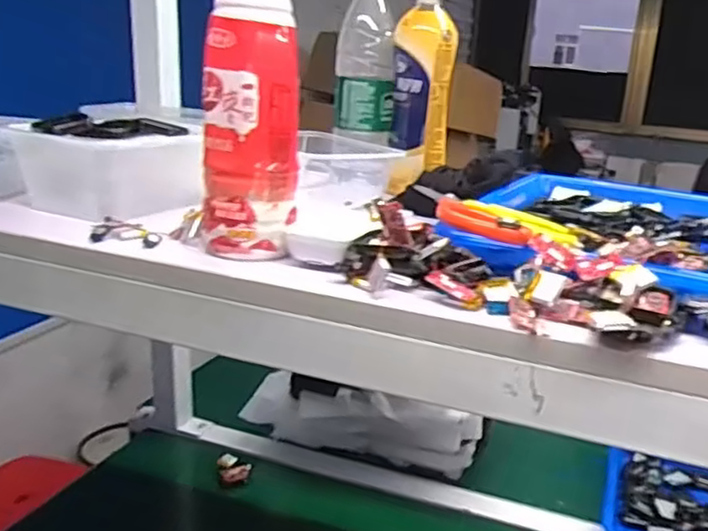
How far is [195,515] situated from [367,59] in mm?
715

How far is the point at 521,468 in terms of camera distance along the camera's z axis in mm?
883

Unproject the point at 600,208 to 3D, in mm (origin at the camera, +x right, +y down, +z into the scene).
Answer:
(228, -53, 603)

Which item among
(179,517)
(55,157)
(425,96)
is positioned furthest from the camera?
(179,517)

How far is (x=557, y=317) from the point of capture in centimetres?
37.2

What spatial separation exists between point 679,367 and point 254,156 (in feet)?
0.91

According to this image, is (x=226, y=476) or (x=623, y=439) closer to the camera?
(x=623, y=439)

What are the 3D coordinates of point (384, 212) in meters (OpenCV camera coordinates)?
(0.019, -0.031, 0.396)

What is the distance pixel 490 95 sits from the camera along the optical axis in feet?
6.88

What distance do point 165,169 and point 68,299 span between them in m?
0.33

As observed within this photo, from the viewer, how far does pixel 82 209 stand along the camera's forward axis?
533 millimetres

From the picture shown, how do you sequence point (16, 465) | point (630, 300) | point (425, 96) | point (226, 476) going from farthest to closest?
point (16, 465), point (226, 476), point (425, 96), point (630, 300)

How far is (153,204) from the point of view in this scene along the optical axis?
550mm

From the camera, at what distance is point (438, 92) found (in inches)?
26.05

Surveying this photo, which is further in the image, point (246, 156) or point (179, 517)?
point (179, 517)

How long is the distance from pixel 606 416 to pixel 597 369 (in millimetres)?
27

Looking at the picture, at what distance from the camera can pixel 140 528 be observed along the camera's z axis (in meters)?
0.98

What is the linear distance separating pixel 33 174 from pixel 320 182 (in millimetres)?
275

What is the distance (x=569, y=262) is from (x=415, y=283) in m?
0.09

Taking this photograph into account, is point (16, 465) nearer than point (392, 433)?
No

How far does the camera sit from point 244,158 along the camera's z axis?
1.407 feet

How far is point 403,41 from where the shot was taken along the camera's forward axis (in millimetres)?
642

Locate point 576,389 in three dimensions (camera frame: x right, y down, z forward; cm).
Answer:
(12.1, 6.8, 35.7)
